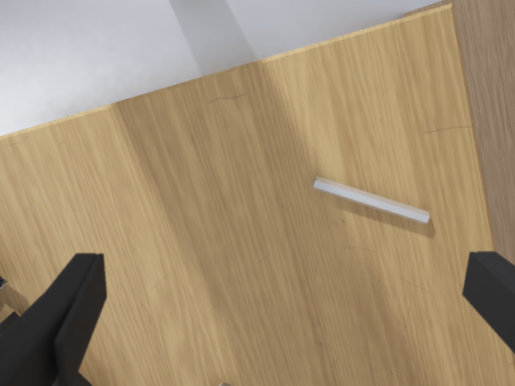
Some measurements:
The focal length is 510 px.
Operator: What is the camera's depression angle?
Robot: 76 deg.
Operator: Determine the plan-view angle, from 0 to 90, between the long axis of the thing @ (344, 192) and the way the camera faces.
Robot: 67 deg.
